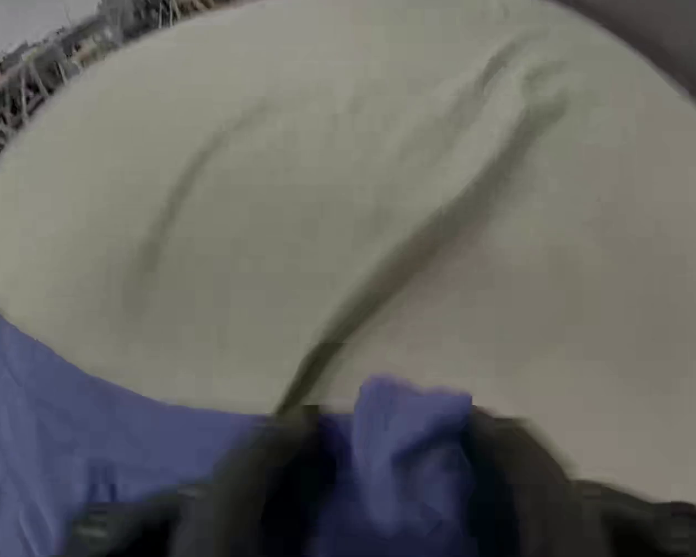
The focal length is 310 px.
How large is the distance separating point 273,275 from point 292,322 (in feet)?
0.10

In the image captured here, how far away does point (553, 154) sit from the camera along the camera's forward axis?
7.31 inches

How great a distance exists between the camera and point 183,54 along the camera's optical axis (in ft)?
1.39

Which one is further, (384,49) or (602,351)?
(384,49)

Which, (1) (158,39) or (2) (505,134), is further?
(1) (158,39)

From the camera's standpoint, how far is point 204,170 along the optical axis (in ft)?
0.71

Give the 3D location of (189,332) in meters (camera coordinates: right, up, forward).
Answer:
(-0.083, -0.028, 0.150)

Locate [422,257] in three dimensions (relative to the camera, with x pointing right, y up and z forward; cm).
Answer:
(3.8, 1.1, 15.4)

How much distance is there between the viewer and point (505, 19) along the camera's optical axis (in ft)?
1.25

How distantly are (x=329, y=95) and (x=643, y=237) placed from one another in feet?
0.91

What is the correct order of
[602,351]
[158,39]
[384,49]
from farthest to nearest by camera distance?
[158,39]
[384,49]
[602,351]

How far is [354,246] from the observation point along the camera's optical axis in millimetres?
163

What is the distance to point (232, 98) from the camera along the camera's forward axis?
0.903 feet

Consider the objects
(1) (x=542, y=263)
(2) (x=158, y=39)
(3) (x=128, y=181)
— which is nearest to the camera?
(1) (x=542, y=263)

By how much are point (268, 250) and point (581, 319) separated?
0.551 ft

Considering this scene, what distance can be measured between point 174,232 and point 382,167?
5.60 inches

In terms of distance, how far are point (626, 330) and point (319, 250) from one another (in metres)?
0.17

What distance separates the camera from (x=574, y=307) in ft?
0.42

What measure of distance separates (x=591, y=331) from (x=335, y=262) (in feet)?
0.44

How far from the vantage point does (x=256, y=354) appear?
13.9 centimetres

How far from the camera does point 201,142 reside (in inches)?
9.40

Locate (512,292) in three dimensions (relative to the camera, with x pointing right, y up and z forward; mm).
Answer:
(79, -7, 138)

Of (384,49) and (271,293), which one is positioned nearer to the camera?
(271,293)
